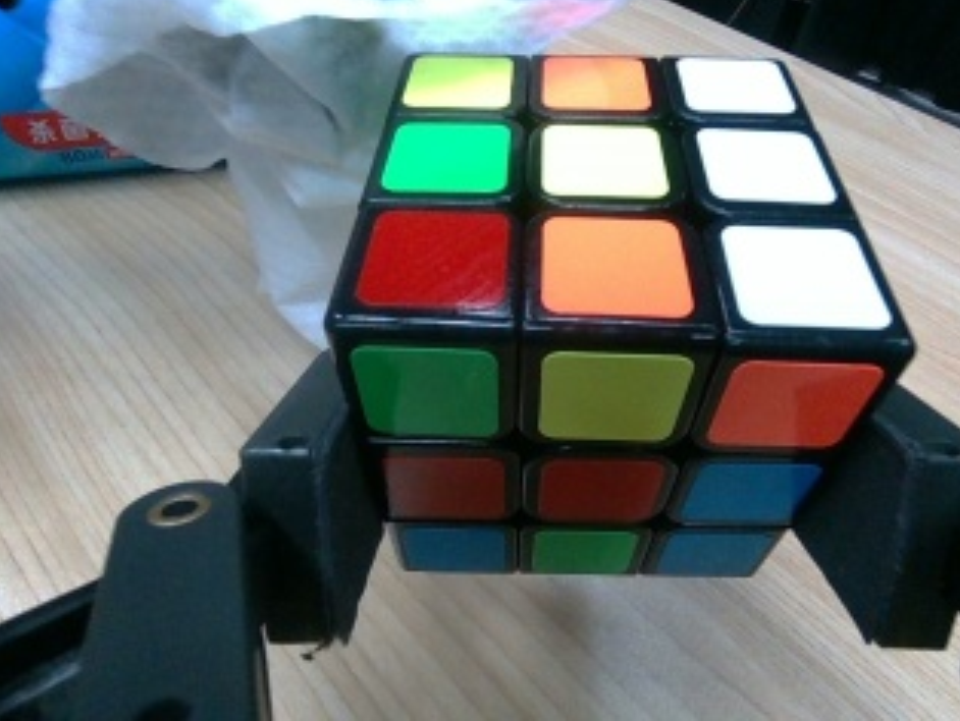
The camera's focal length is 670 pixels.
3 cm wide hole, the colour cube pass or not
Answer in JSON. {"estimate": false}
At what distance from the camera does the colour cube appear, in centimeters? Round it. Answer in JSON. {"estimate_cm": 6}
